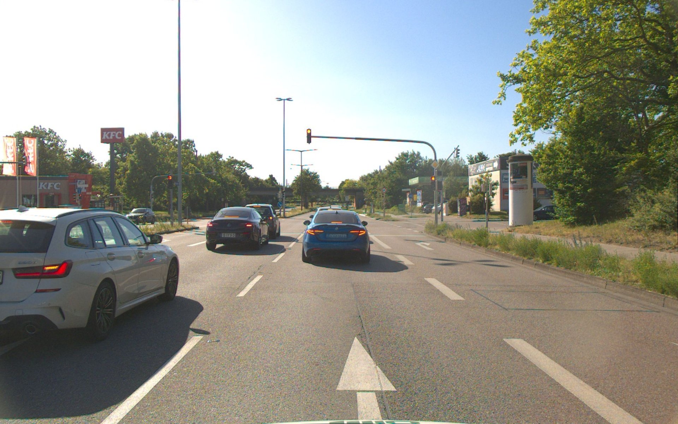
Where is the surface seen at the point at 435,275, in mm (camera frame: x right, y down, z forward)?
(2116, 1483, 13214)

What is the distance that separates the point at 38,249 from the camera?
552 centimetres

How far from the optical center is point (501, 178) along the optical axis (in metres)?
66.3

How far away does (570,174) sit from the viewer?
25.4 meters

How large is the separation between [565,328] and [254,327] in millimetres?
4081

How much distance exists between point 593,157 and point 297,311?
19937mm

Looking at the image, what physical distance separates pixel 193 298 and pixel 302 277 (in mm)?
3293

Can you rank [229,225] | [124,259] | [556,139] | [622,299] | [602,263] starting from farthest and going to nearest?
[556,139]
[229,225]
[602,263]
[622,299]
[124,259]

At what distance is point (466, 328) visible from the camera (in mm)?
7412

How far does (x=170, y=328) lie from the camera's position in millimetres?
7180

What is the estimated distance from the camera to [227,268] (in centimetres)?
1416

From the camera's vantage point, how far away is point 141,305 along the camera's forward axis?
839 cm

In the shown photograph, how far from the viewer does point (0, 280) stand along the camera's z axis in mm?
5409

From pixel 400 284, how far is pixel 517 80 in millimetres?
14351

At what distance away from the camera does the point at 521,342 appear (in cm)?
664

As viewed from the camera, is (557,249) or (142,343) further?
(557,249)

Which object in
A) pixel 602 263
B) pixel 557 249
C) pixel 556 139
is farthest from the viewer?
pixel 556 139

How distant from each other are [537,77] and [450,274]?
1206 cm

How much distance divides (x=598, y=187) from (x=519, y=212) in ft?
30.0

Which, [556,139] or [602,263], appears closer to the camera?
[602,263]

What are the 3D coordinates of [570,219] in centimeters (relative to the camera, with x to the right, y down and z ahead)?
(1034, 46, 2608)

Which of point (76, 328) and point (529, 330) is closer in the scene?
point (76, 328)

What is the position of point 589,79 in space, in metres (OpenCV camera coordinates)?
(10.44, -5.26, 24.33)
